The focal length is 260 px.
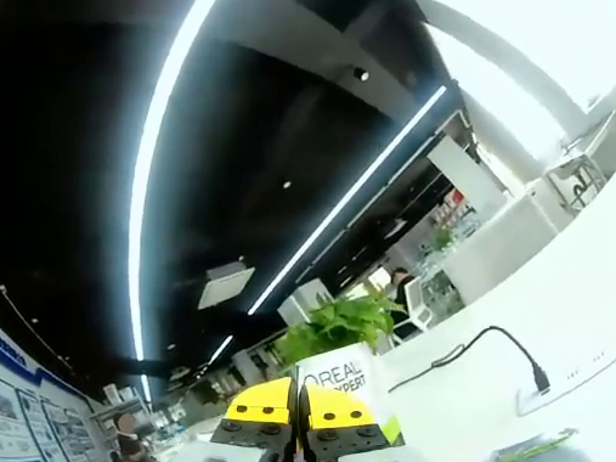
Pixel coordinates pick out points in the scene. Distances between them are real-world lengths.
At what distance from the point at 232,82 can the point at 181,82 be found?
42.5cm

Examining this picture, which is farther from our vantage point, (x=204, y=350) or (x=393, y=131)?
(x=204, y=350)

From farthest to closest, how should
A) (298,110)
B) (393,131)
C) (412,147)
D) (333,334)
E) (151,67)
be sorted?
1. (412,147)
2. (393,131)
3. (298,110)
4. (151,67)
5. (333,334)

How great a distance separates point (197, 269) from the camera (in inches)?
134.58

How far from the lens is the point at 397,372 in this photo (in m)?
0.654

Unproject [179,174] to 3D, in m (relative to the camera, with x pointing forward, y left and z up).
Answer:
(2.168, 1.200, 0.555)

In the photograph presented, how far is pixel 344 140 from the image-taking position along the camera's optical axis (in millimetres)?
3106

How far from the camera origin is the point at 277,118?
2331mm

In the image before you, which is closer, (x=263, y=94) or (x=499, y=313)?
(x=499, y=313)

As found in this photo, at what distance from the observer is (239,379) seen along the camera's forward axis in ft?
16.091

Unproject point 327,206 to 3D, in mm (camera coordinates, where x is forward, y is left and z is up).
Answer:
(4099, -309, 399)

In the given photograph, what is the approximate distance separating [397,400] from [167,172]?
7.752ft

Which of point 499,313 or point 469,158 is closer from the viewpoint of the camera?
point 499,313

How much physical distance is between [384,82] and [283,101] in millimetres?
1318

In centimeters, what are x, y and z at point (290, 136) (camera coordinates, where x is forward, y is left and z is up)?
(261.4, 18.0, 100.5)

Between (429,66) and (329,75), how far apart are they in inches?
65.34

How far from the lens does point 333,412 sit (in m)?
0.068

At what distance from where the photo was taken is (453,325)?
67.6 centimetres

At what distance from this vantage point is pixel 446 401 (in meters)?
0.330

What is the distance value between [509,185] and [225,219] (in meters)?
5.613

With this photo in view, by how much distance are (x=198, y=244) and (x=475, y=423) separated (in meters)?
3.283

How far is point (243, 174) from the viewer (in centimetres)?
266.6

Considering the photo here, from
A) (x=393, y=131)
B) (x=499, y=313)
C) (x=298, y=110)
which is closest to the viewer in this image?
(x=499, y=313)
